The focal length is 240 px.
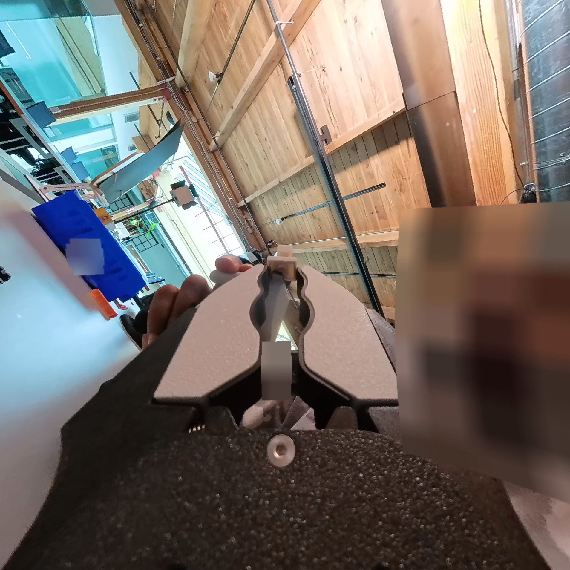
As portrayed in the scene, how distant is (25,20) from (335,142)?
552.3 cm

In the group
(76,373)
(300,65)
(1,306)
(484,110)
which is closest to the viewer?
(1,306)

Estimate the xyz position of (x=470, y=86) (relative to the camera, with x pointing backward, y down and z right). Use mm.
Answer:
(-1461, -1205, 1133)

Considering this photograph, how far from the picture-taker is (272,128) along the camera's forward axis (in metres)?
3.703

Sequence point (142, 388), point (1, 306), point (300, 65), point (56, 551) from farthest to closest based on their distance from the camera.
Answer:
point (300, 65) → point (1, 306) → point (142, 388) → point (56, 551)

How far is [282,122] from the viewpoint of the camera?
347.9 cm

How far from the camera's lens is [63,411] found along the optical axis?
0.669 feet

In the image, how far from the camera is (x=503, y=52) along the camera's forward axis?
133.9cm

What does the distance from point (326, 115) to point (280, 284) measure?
346.5cm

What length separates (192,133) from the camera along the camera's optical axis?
4.915m

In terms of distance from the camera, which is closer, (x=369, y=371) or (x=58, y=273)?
(x=369, y=371)

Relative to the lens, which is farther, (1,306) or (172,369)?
(1,306)

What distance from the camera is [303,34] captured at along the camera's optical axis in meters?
2.609

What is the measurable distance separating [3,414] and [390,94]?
3.056 m

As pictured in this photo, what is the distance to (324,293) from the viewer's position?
103mm

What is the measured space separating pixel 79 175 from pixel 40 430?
20.608ft

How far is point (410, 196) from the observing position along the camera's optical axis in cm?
262.0

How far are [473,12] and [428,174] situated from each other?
0.809 m

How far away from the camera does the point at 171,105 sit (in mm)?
4705

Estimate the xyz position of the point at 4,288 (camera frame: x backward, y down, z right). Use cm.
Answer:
(-24.2, 0.3, -28.0)

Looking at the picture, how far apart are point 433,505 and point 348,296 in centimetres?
6.8

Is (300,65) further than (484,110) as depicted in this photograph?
Yes

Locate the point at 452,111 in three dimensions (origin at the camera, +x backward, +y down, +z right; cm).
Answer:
(-153.5, -111.0, 107.5)
